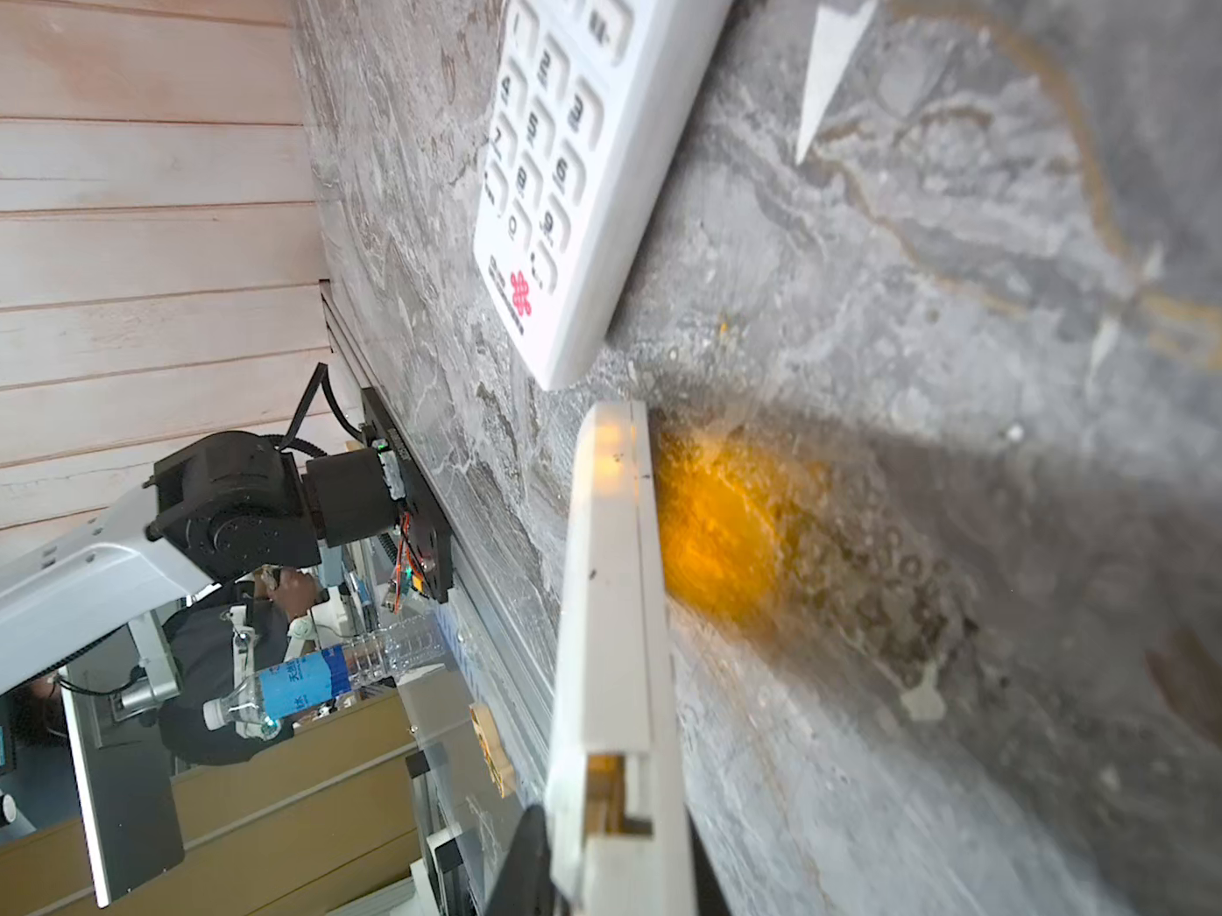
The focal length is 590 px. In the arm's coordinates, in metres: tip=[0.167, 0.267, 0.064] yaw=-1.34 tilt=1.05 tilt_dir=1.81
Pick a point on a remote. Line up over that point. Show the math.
Remote: at (607, 47)
Going straight down, the gripper lands at: (820, 699)
Gap right in the picture ≈ -0.047 m
Gap up in the picture ≈ 0.107 m
Picture right, in the arm's axes = (cos(yaw), sin(yaw)) = (cos(-1.34), sin(-1.34)) = (0.229, -0.973)
Picture up, in the arm's axes = (-sin(yaw), cos(yaw)) = (0.973, 0.229)
Move = gap right × picture right + gap up × picture up = -0.047 × (0.229, -0.973) + 0.107 × (0.973, 0.229) = (0.093, 0.070) m
Target = tip + move = (0.167, 0.267) + (0.093, 0.070) = (0.260, 0.337) m
Length of the move = √(0.093² + 0.070²) = 0.116 m
Lined up before the move (within 0.02 m)? 0.116 ≥ 0.02, so no
